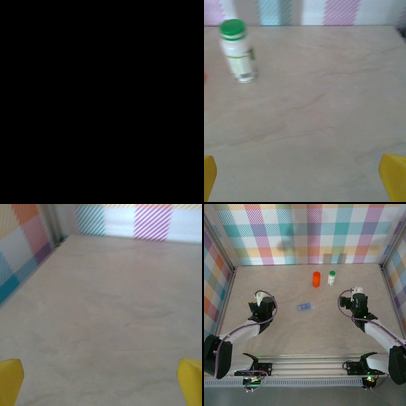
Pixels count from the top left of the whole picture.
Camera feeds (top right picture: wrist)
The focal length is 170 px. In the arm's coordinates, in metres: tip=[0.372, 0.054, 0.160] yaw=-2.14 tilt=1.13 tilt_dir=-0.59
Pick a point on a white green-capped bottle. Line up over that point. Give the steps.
White green-capped bottle: pixel (237, 52)
Where the gripper would land: (292, 201)
Error right in the picture ≈ -0.092 m
Error up in the picture ≈ 0.199 m
Picture right, in the arm's axes = (cos(yaw), sin(yaw)) = (cos(-2.14), sin(-2.14)) = (-0.539, -0.842)
Picture up, in the arm's axes = (-sin(yaw), cos(yaw)) = (0.842, -0.539)
Move = error right × picture right + error up × picture up = -0.092 × (-0.539, -0.842) + 0.199 × (0.842, -0.539) = (0.217, -0.030) m
New position = tip + move = (0.372, 0.054) + (0.217, -0.030) = (0.589, 0.024) m
Length of the move = √(0.217² + (-0.030)²) = 0.219 m
Lined up before the move (within 0.02 m)? 0.219 ≥ 0.02, so no
